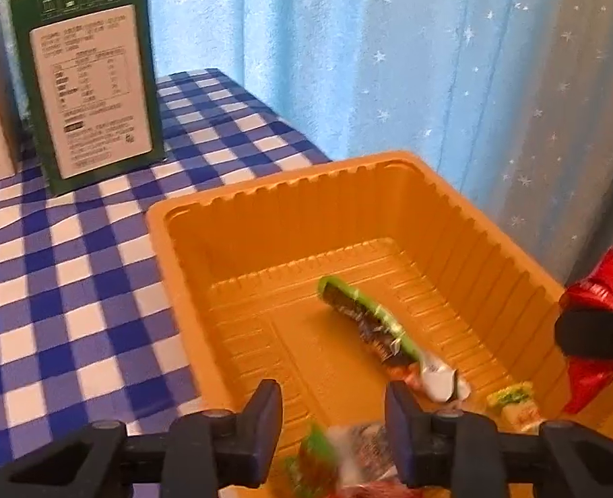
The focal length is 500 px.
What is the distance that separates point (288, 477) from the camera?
0.24m

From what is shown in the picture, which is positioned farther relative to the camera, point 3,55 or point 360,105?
point 360,105

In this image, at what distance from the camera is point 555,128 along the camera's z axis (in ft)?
3.31

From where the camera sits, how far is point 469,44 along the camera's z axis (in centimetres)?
82.4

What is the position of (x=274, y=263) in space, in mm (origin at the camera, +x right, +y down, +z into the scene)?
(-24, 11, 380)

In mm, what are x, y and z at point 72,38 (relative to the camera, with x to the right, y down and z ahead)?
(-204, -183, 376)

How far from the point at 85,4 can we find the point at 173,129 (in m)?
0.21

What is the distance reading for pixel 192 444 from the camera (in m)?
0.08

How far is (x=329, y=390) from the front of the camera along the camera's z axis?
0.30 m

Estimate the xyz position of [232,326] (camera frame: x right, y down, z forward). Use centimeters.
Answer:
(-5.1, 5.2, 33.6)

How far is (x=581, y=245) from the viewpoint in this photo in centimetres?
114.0

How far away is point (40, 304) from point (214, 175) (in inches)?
8.13

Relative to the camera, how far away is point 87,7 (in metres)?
0.37

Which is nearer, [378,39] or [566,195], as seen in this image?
[378,39]

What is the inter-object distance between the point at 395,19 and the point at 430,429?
79.3 cm

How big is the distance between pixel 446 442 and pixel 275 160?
426mm

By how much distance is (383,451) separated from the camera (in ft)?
0.80

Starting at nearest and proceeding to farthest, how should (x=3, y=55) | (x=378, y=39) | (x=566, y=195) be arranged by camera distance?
(x=3, y=55) < (x=378, y=39) < (x=566, y=195)

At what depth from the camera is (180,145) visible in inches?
20.69

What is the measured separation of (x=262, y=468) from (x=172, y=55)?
2.370 feet

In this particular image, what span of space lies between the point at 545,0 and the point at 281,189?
80.3 cm

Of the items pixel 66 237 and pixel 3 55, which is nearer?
pixel 66 237

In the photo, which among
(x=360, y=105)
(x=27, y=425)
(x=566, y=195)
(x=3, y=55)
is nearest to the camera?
(x=27, y=425)
